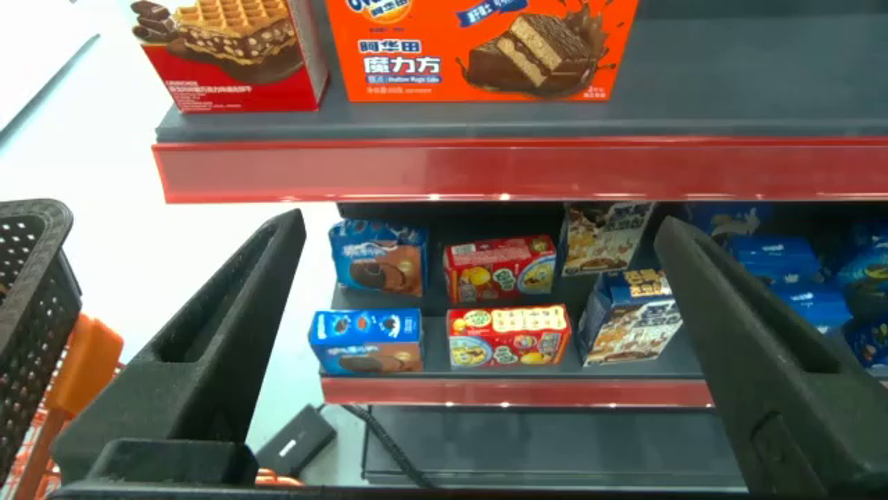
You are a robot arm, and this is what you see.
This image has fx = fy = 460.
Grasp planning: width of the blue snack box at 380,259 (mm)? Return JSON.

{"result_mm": 132}

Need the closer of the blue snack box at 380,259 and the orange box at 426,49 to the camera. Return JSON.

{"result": "orange box"}

